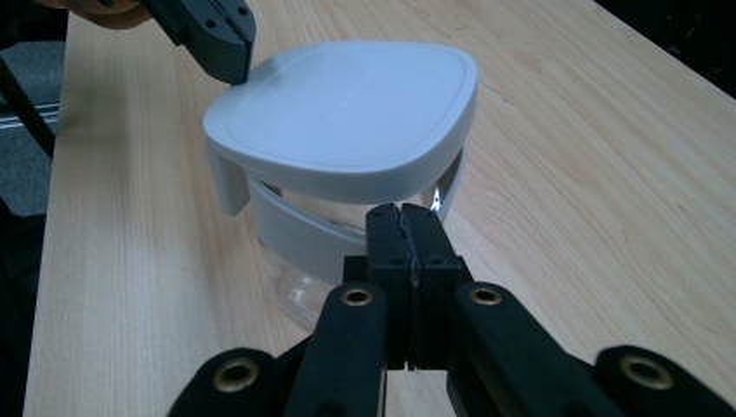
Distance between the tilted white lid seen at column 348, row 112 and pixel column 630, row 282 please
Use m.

0.225 m.

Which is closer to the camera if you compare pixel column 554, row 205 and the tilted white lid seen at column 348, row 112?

The tilted white lid seen at column 348, row 112.

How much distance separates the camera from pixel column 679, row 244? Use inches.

10.3 in.

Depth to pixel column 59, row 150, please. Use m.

0.252 m.

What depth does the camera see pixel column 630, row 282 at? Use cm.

23.8 cm.

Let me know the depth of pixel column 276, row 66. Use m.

0.154 m.

